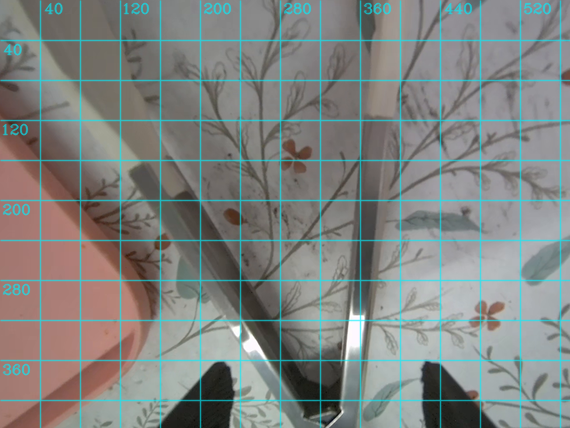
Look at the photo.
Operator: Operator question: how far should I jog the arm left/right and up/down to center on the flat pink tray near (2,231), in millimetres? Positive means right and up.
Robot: -126, +30
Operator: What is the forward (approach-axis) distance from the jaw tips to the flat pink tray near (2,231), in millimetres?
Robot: 39
